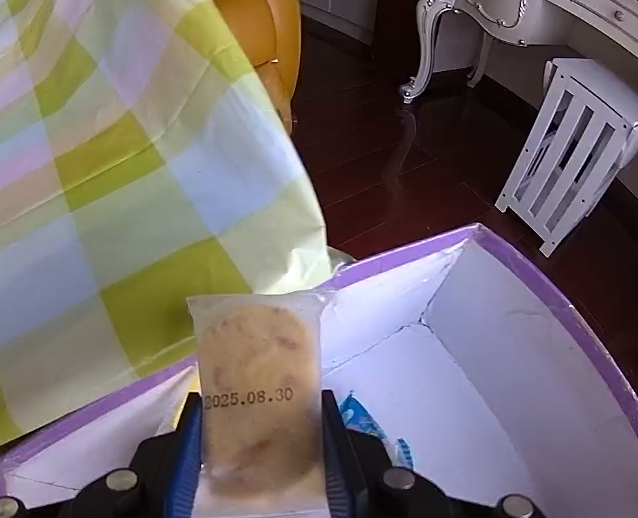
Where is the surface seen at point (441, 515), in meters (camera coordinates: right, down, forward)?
(0.025, 0.048, 0.063)

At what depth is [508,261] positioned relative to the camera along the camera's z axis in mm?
221

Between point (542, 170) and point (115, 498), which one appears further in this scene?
point (542, 170)

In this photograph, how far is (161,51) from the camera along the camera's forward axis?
0.628ft

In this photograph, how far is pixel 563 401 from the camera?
0.703 feet

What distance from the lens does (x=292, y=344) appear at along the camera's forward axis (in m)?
0.115

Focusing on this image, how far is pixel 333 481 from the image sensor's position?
0.283 ft

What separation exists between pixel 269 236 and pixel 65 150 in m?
0.144

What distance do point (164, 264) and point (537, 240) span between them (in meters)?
1.146

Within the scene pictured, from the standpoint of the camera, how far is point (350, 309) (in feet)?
0.733

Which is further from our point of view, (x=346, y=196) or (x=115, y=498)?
(x=346, y=196)

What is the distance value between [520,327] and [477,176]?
1082mm

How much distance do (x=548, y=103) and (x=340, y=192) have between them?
23.88 inches

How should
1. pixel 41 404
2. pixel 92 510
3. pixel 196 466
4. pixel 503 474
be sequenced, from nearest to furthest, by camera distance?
pixel 92 510 → pixel 196 466 → pixel 41 404 → pixel 503 474

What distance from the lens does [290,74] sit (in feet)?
3.281

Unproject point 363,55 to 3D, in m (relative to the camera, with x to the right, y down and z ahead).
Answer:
(0.225, -0.931, 1.664)

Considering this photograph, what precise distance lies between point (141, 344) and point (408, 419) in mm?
200

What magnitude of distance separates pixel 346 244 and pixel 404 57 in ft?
2.950

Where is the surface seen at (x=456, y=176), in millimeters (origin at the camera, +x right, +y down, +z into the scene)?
(431, -259, 1183)

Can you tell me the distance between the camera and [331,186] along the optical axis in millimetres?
1095

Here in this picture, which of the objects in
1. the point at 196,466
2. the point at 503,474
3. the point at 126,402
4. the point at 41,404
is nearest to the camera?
the point at 196,466

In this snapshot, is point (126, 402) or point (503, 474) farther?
point (503, 474)

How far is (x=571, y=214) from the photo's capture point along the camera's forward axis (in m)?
0.893
